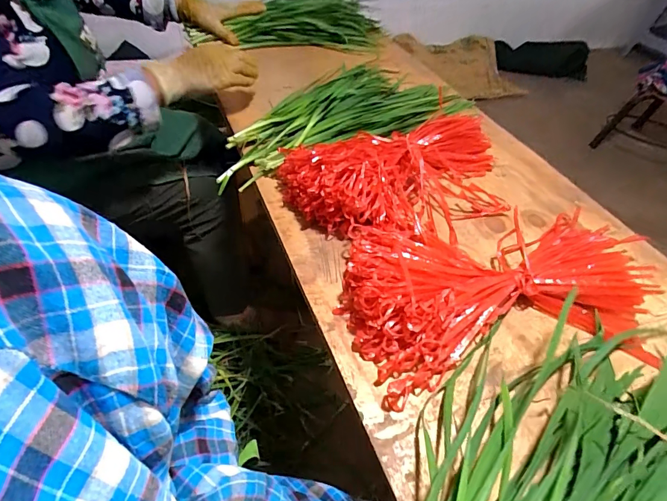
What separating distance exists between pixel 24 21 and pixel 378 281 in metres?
0.633

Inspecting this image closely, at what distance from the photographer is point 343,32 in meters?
0.953

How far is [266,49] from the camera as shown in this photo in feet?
3.017

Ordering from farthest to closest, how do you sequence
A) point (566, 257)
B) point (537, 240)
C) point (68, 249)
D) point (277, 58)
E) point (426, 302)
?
point (277, 58)
point (537, 240)
point (566, 257)
point (426, 302)
point (68, 249)

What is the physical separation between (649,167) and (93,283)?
230.6 centimetres

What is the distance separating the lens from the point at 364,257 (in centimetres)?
42.6

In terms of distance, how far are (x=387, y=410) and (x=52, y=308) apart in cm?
30.1

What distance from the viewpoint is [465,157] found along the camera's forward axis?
0.633 metres

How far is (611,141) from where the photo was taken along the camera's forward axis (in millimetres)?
1876

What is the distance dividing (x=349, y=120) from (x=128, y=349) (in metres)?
0.594

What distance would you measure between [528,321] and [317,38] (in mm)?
804

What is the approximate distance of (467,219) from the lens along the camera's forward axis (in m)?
0.562

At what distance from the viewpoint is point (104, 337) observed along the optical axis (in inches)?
6.84

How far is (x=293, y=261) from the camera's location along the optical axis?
0.495m

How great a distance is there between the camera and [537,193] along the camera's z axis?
23.90 inches

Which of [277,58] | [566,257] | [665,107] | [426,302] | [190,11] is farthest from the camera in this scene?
[665,107]

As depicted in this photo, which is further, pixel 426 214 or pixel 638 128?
pixel 638 128

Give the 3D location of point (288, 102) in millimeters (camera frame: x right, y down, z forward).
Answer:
(-84, -274, 730)

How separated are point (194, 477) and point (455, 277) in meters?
0.313

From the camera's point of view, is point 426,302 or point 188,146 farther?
point 188,146

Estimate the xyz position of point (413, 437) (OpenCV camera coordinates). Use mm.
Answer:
(73, 170, 363)

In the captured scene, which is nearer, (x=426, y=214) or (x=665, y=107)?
(x=426, y=214)

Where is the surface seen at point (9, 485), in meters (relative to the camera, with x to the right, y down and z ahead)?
(-0.110, 0.080, 0.134)
